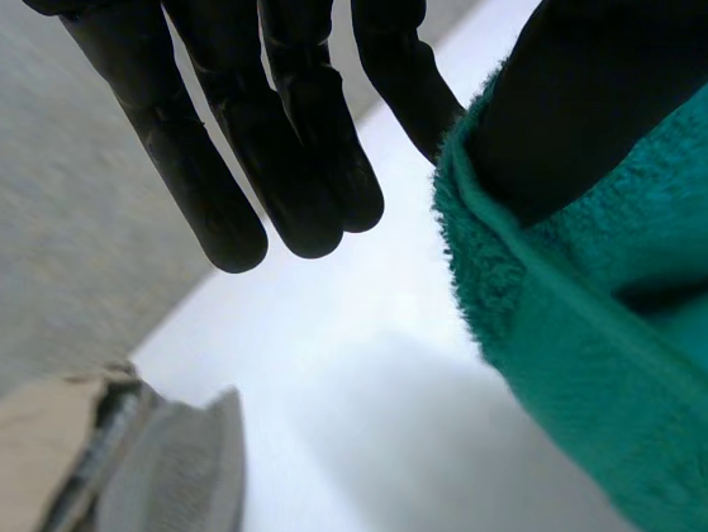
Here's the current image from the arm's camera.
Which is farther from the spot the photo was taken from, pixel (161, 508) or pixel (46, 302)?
pixel (46, 302)
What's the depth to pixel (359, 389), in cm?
33.1
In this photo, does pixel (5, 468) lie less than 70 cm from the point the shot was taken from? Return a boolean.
true
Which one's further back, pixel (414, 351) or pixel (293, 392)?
pixel (293, 392)
